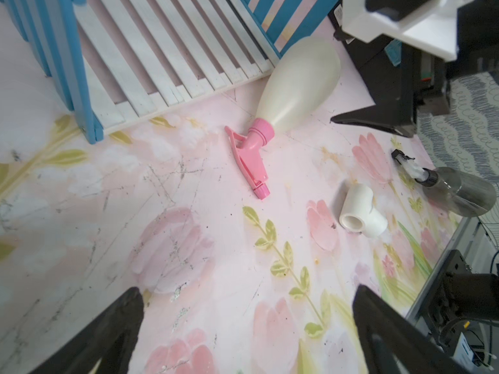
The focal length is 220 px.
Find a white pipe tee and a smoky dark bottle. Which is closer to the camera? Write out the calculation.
White pipe tee: pixel (362, 211), depth ~ 29.7 cm
Smoky dark bottle: pixel (459, 190), depth ~ 42.4 cm
Comparison: 29.7 < 42.4
Answer: white pipe tee
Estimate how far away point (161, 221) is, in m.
0.204
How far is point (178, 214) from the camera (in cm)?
21.4
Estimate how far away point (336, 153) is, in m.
0.371
